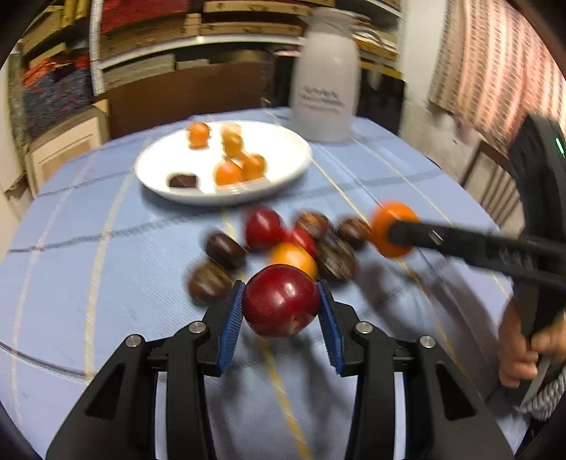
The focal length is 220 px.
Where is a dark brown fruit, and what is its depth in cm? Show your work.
Position in the image: (221, 248)
Opposite edges: (207, 238), (243, 264)
Apparent size = sqrt((243 - 207)**2 + (264 - 238)**2) = 44 px
Actual size ~ 3.5 cm
Depth = focal length * actual size / apparent size = 220 * 3.5 / 44 = 17.5 cm
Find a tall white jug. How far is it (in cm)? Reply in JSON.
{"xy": [325, 83], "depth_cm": 33.0}
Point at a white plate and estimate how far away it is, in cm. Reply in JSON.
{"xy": [286, 152], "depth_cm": 33.6}
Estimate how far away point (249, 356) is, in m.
0.14
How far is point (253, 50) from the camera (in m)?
0.87
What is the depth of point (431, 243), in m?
0.11
